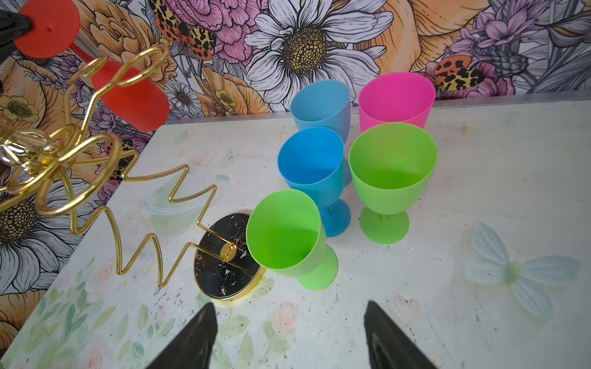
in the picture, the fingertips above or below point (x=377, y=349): above
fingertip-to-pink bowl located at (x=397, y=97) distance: 300 mm
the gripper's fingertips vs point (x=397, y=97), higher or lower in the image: lower
